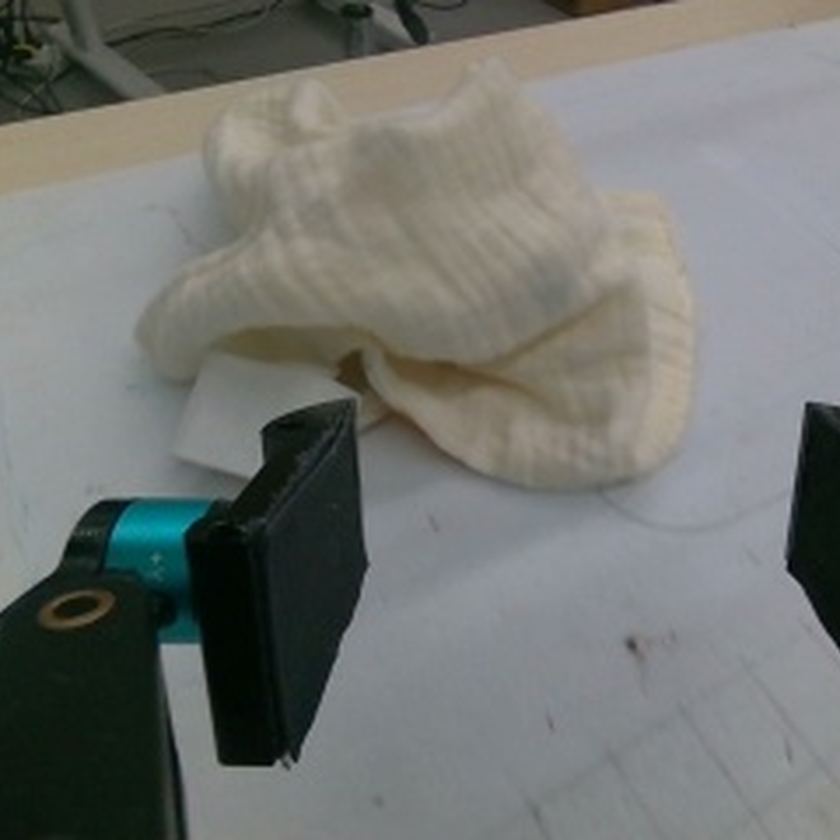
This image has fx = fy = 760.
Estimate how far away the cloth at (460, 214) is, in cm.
19.3
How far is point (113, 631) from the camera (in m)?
0.064
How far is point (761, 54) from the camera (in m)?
0.396
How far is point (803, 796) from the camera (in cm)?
15.9
